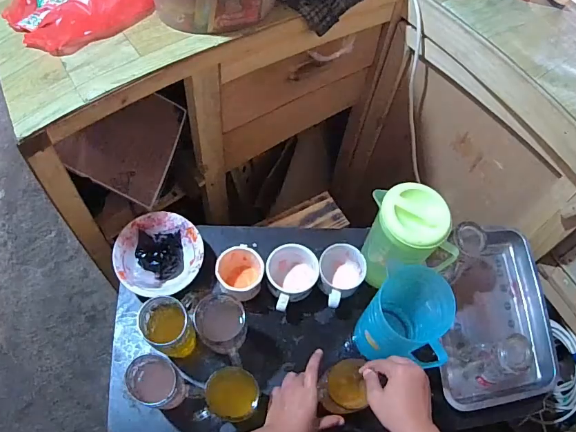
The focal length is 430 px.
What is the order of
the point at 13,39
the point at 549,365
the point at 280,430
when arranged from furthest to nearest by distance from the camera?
1. the point at 549,365
2. the point at 13,39
3. the point at 280,430

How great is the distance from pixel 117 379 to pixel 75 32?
1.921ft

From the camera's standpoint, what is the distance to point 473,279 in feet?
2.58

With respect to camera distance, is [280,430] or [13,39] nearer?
[280,430]

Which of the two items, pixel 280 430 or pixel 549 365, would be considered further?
pixel 549 365

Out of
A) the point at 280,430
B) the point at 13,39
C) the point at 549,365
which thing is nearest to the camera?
the point at 280,430

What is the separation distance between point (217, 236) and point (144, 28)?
397 mm

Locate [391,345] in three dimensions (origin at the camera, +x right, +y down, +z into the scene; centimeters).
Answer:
(15.0, 18.8, 58.6)

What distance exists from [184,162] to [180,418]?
0.49m

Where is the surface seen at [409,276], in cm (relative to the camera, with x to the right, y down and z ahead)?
(17.1, 8.5, 58.0)

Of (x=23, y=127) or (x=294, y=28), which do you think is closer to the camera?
(x=23, y=127)

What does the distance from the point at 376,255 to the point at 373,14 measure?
492 mm

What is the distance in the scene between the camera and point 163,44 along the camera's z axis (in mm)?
618

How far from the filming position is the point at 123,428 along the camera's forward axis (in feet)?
2.01

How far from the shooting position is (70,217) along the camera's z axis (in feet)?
2.28

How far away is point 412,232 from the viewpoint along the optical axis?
594mm

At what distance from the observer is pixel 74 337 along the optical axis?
139.7 centimetres

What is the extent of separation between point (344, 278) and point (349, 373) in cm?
17.2

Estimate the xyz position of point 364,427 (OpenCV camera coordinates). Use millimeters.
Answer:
(124, 346, 629)

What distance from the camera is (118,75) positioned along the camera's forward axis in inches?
22.63

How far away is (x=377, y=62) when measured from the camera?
971 mm

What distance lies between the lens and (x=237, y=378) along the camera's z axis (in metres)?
0.66

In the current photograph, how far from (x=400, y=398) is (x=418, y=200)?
29.0cm
